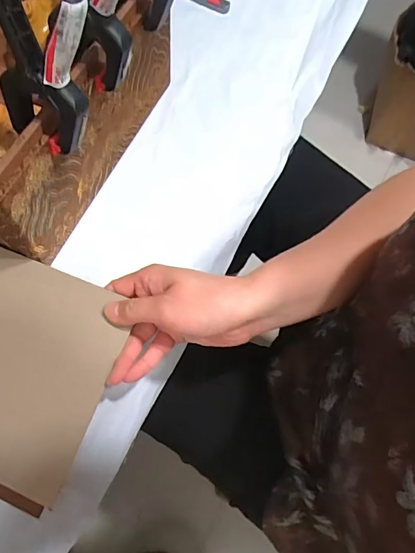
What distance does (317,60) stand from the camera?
1.866ft

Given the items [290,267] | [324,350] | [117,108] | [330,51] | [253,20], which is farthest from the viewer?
[330,51]

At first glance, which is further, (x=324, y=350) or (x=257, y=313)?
(x=324, y=350)

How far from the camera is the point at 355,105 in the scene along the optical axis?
1.459 meters

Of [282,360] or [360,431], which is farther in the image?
[282,360]

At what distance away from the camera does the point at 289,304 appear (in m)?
0.338

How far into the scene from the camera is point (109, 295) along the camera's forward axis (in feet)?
1.153

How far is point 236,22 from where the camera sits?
0.531 m

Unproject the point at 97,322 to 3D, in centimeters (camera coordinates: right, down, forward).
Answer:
(-9.5, 4.0, 34.7)

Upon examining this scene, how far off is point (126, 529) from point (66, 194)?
896 millimetres

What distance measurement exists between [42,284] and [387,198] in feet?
1.031

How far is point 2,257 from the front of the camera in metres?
0.360

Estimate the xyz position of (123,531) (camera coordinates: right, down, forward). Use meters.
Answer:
(-0.200, 0.594, 0.949)

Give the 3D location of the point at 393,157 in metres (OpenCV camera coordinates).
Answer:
(0.593, -0.388, 1.433)

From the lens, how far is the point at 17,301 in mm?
348

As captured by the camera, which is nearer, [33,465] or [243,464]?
[33,465]

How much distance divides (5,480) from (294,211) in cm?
49.8

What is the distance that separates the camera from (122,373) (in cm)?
32.9

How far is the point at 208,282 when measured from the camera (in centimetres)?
32.0

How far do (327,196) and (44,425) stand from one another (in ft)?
1.564

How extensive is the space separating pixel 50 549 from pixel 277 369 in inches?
10.97

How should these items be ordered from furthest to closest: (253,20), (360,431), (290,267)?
1. (253,20)
2. (290,267)
3. (360,431)

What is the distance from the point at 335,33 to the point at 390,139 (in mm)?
834
